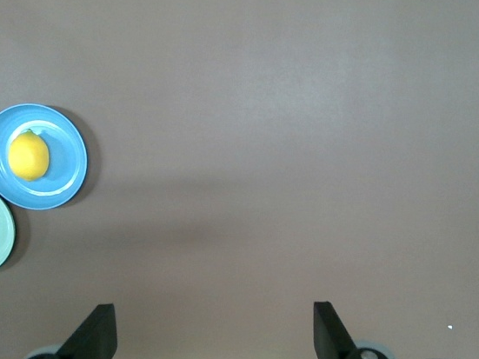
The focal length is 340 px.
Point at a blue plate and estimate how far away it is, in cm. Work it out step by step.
Position in the image: (53, 189)
Endpoints: (34, 104), (34, 209)
Apparent span = 209 - 104 = 105 px
True span ≈ 19.9 cm
Distance = focal length · true span / apparent span = 340 · 19.9 / 105 = 64.4 cm
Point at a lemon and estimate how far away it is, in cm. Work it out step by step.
Position in the image: (28, 156)
Endpoints: (18, 136), (38, 177)
Apparent span = √((38 - 18)² + (177 - 136)²) = 46 px
True span ≈ 7.9 cm
Distance = focal length · true span / apparent span = 340 · 7.9 / 46 = 58.4 cm
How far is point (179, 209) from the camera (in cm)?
66.3
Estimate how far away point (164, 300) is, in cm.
69.5
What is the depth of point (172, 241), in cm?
67.4
